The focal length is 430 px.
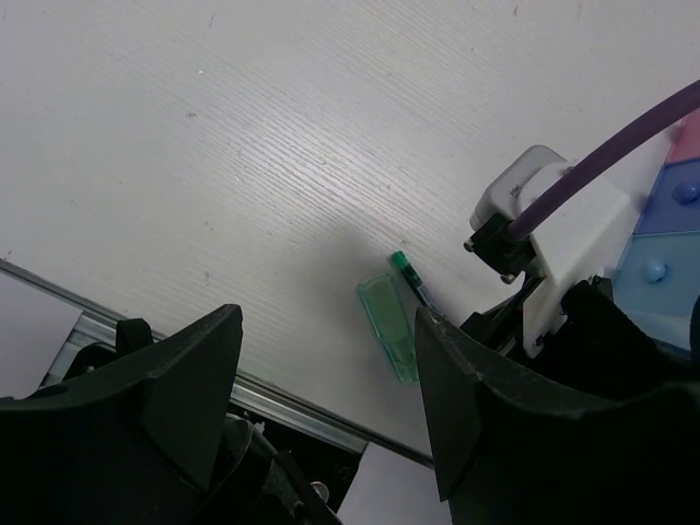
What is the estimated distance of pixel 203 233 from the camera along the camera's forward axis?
281mm

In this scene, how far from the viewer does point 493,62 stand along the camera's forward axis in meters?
0.337

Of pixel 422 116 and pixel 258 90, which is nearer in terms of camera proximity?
pixel 258 90

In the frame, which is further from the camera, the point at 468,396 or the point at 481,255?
the point at 481,255

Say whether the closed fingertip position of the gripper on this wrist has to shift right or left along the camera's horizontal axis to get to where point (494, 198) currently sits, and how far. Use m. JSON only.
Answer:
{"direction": "right", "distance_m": 0.064}

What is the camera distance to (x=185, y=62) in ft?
0.907

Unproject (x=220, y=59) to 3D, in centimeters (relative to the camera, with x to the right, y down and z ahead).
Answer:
(-8.0, -13.7, 28.2)

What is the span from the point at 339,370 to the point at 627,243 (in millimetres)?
281

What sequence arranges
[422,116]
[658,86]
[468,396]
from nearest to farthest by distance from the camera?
[468,396] → [422,116] → [658,86]

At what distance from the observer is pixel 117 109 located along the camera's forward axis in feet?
0.874

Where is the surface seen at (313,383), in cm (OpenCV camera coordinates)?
(-2.0, 8.2, 30.3)

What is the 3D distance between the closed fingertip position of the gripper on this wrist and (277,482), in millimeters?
77

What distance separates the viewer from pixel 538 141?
13.77 inches

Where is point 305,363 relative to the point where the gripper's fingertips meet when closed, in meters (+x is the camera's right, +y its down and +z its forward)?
(-0.020, 0.051, 0.152)

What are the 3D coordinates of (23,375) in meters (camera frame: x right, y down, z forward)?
(-0.189, 0.065, 0.252)

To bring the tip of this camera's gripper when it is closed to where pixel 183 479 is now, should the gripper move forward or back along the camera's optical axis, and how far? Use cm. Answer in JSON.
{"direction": "back", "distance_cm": 5.1}

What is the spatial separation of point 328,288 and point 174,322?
10.5 cm

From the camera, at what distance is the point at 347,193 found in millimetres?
307

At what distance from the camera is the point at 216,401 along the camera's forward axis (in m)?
0.122

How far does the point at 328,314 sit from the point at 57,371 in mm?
172

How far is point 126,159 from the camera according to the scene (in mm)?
268

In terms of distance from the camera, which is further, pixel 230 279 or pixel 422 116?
pixel 422 116

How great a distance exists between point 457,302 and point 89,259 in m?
0.257

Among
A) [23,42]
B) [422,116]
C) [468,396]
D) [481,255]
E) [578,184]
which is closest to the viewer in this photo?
[468,396]

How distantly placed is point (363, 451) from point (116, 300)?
19.9cm

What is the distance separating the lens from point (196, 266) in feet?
0.920

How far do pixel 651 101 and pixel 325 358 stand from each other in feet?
1.209
